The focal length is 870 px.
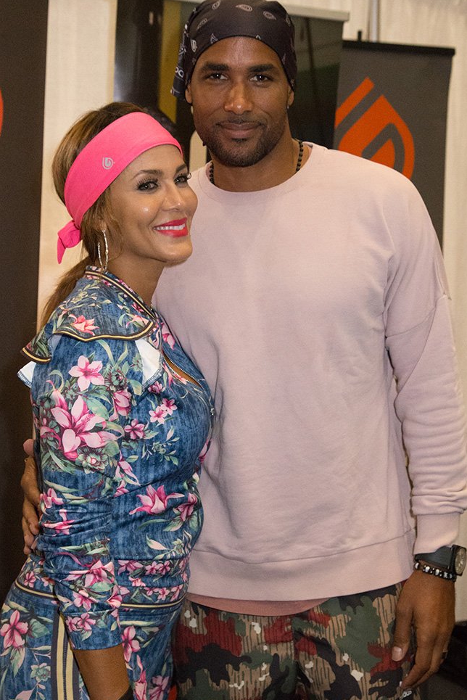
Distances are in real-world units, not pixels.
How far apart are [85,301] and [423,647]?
0.87m

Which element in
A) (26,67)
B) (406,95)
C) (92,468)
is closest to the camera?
(92,468)

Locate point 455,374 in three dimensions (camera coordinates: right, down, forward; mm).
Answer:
(413, 46, 1619)

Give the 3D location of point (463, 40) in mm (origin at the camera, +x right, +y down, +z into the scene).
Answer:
(896, -1206, 3357)

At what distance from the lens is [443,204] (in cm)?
310

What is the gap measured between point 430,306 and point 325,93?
1.13 metres

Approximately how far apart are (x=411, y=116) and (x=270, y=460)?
67.2 inches

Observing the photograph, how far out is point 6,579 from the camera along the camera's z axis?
2349 mm

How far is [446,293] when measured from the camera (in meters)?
1.62

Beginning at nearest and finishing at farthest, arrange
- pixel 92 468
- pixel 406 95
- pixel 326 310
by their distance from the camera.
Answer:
pixel 92 468
pixel 326 310
pixel 406 95

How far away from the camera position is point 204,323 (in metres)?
1.62

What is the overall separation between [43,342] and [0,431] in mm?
1063

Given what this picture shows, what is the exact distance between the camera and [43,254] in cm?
253

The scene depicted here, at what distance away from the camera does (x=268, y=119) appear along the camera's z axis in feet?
5.33

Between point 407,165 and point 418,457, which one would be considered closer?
point 418,457

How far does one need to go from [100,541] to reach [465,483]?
699 millimetres

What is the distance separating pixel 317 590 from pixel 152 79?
1.46 meters

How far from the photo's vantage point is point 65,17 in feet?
8.23

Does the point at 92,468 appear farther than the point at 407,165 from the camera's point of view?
No

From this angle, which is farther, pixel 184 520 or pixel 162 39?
pixel 162 39

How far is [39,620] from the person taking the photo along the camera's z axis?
1.39 metres

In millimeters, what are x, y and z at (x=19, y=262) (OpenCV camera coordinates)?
(-565, -232, 2308)

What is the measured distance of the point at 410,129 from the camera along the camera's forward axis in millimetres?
2889
